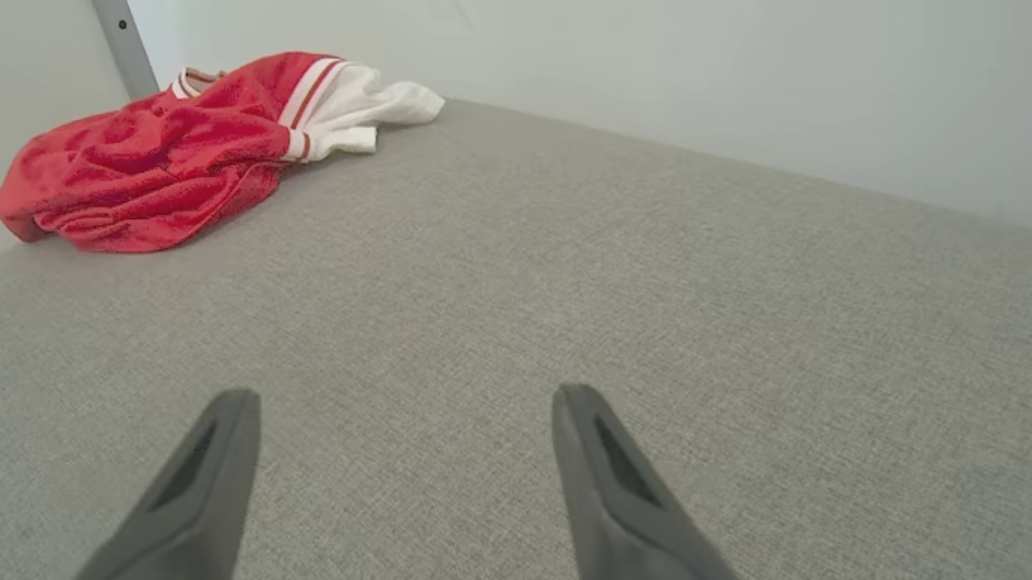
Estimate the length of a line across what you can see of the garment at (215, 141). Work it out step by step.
Real size ≈ 25.2 cm
Edge pixels: (14, 232), (375, 70)
Apparent size = √((375 − 14)² + (232 − 70)²) = 396 px
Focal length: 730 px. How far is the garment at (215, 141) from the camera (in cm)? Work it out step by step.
Depth = focal length × real size ÷ apparent size = 730 × 25.2 ÷ 396 = 46.5 cm
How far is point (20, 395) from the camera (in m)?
0.34
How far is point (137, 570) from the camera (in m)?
0.08
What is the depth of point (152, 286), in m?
0.38
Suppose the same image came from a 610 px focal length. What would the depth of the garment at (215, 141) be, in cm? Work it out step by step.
Depth = focal length × real size ÷ apparent size = 610 × 25.2 ÷ 396 = 38.8 cm
